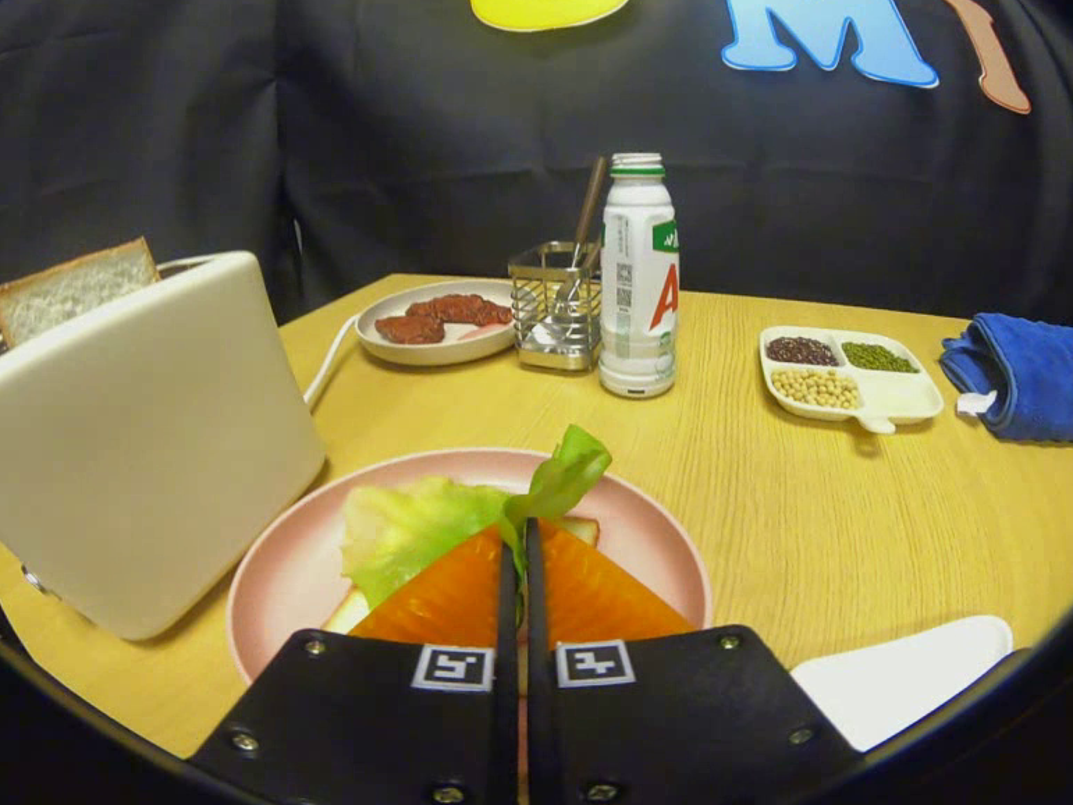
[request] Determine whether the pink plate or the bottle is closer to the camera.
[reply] the pink plate
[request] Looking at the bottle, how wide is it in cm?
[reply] 5.4 cm
